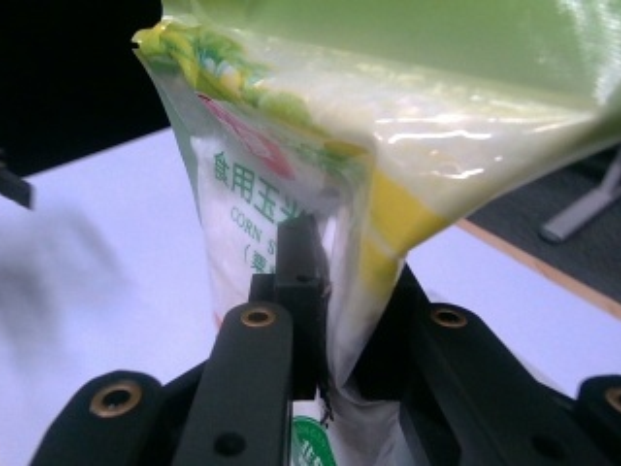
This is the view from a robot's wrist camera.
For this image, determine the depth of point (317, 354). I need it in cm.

About 8 centimetres.

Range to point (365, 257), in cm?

About 7 centimetres.

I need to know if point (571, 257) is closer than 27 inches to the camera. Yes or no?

No.

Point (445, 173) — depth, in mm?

About 65 millimetres.

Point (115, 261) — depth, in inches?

About 19 inches.

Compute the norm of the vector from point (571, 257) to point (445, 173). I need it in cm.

About 158 centimetres.

